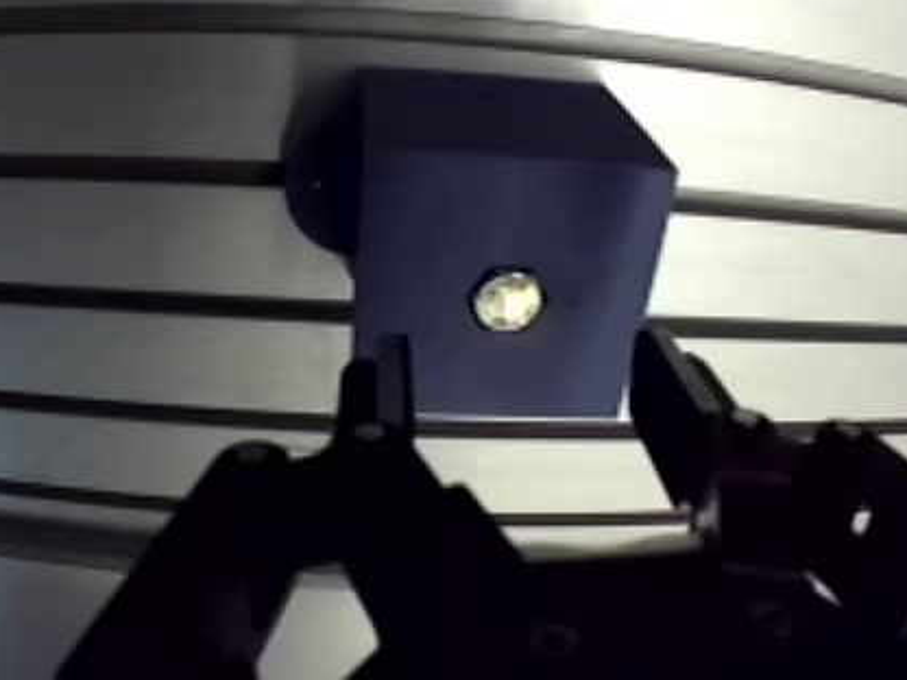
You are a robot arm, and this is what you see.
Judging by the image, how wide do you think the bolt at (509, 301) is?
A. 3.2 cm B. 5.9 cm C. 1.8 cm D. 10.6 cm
C. 1.8 cm
